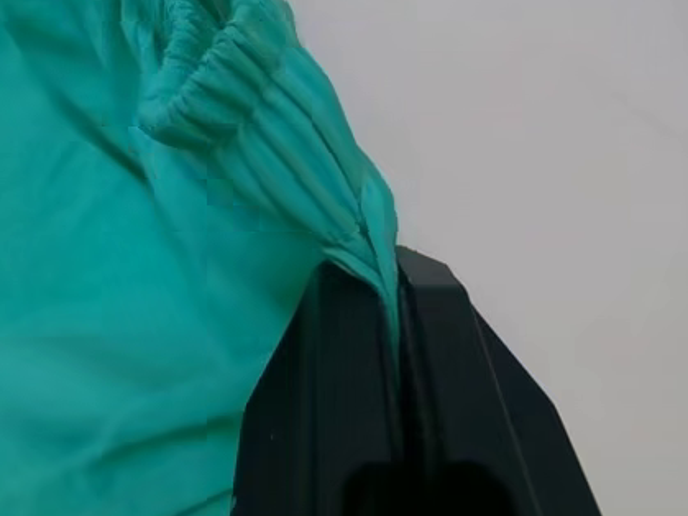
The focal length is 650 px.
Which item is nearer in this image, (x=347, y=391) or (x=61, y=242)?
(x=347, y=391)

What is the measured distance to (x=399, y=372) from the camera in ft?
0.235

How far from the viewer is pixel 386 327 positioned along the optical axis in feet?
0.239

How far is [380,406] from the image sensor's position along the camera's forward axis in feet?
0.214

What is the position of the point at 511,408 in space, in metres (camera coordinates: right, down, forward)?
(0.017, 0.015, 0.067)

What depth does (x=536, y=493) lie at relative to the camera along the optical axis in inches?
2.41

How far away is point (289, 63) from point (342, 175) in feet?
0.056

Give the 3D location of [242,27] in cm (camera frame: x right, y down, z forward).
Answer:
(-1.3, -3.0, 8.1)

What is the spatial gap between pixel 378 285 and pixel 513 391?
19 mm

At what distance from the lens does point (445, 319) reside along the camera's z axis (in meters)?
0.072

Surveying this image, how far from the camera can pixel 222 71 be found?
81 millimetres

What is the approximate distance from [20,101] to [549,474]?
0.172m

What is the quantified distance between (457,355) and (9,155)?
153mm

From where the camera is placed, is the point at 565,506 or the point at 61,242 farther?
the point at 61,242

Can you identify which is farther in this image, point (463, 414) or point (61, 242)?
point (61, 242)

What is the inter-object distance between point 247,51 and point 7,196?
0.119 meters

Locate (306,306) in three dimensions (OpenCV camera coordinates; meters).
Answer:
(-0.004, 0.005, 0.073)

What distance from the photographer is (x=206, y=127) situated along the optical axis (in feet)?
0.279

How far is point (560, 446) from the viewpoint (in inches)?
2.60

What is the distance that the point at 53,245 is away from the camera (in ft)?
0.538

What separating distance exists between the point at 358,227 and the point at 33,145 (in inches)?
5.23
